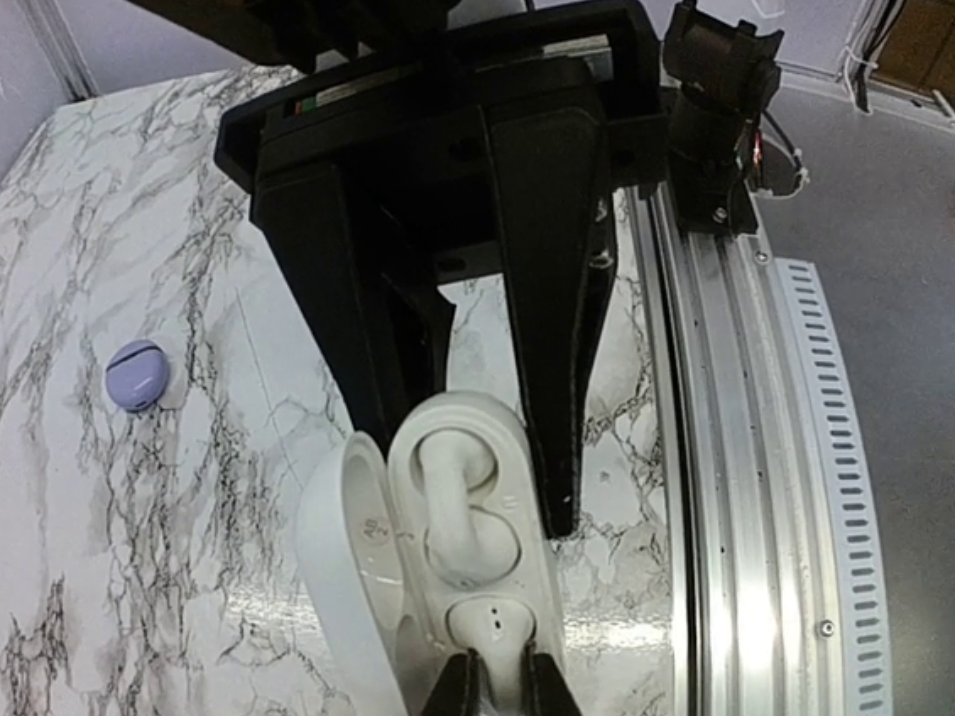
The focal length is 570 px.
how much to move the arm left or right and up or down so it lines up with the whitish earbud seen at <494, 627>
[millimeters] left: 1 mm, up: 10 mm
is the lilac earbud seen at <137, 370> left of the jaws yes
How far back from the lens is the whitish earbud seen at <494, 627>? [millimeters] 92 mm
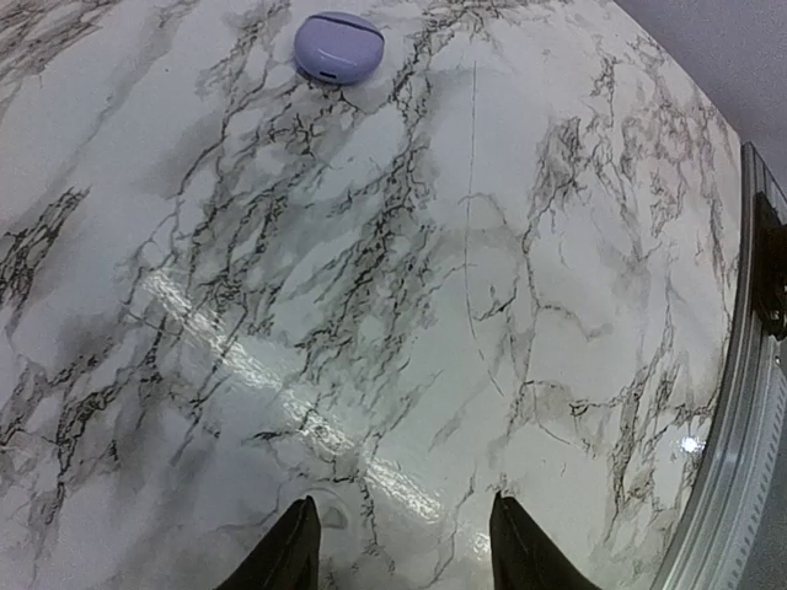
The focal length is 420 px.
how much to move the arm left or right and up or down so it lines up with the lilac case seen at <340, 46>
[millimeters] left: 33 mm, up: 131 mm
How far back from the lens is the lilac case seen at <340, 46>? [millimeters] 185 mm
